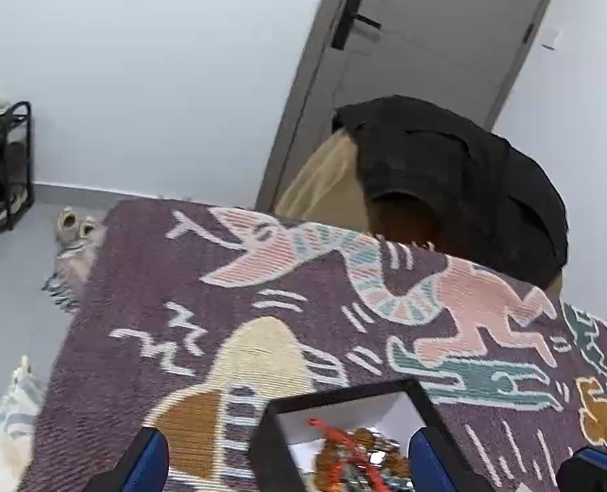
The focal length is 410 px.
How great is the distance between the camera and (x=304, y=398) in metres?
0.21

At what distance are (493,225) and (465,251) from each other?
0.07 metres

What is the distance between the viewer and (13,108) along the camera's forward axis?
122.0cm

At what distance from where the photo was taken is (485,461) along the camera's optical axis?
0.894 ft

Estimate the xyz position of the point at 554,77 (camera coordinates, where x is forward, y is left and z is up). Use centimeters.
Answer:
(131.7, -98.0, 72.1)

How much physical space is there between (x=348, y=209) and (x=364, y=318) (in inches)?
10.59

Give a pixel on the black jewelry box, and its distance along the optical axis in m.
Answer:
(349, 488), 0.194 m

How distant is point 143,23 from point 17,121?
0.60m

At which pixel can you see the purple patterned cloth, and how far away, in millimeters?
(148, 327), 280 millimeters

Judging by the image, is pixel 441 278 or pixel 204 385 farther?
pixel 441 278

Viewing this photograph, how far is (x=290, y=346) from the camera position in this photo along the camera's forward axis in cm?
31.4

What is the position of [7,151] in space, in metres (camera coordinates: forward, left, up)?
(1.252, 1.106, 0.425)

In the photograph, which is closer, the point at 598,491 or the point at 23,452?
the point at 598,491

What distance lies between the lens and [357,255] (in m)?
0.43

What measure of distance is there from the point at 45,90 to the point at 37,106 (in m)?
0.08

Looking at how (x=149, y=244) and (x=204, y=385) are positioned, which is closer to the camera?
(x=204, y=385)

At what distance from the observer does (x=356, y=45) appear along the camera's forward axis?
1.44 m

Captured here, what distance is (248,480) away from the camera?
8.24 inches

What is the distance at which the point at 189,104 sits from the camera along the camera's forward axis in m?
1.49
